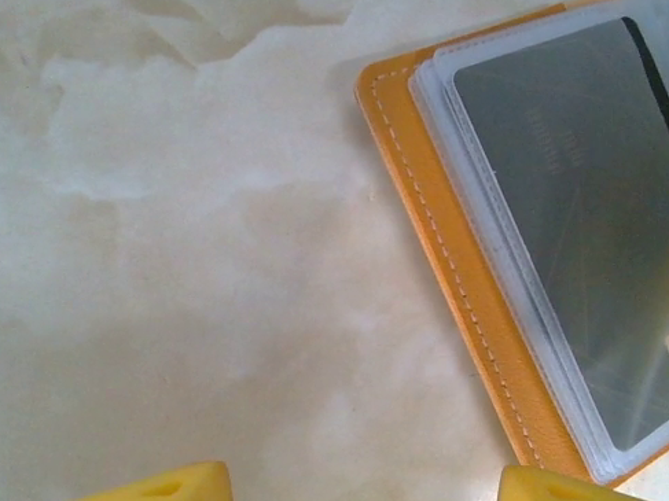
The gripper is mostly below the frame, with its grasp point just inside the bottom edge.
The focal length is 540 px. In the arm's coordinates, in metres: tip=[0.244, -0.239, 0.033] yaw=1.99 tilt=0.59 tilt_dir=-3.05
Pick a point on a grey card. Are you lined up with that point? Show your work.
Grey card: at (572, 117)
Where the gripper would land: (343, 465)
Error right in the picture ≈ 0.046 m
Error up in the picture ≈ 0.075 m
Picture right, in the arm's axes = (cos(yaw), sin(yaw)) = (cos(1.99), sin(1.99)) = (-0.407, 0.913)
Picture up, in the arm's axes = (-sin(yaw), cos(yaw)) = (-0.913, -0.407)
Move = error right · picture right + error up · picture up = 0.046 · (-0.407, 0.913) + 0.075 · (-0.913, -0.407) = (-0.087, 0.011) m
Target = tip + move = (0.244, -0.239) + (-0.087, 0.011) = (0.157, -0.228) m
Distance to move = √((-0.087)² + 0.011²) = 0.088 m
Lined up (within 0.02 m)? 0.088 ≥ 0.02, so no
